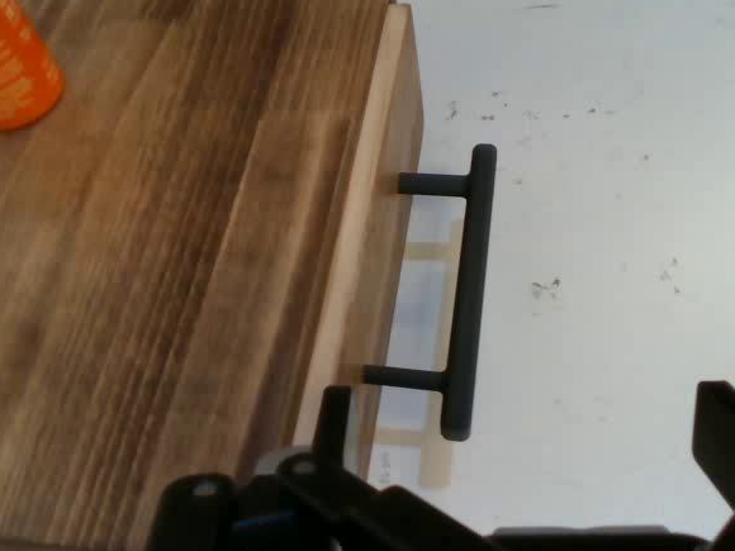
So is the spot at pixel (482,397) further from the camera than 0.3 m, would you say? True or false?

true

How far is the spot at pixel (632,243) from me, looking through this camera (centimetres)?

47.9 cm

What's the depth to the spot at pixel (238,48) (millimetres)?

428 mm

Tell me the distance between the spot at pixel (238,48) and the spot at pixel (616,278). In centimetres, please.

26.0 cm

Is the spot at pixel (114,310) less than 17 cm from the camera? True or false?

false

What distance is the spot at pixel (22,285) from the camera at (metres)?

0.362 m

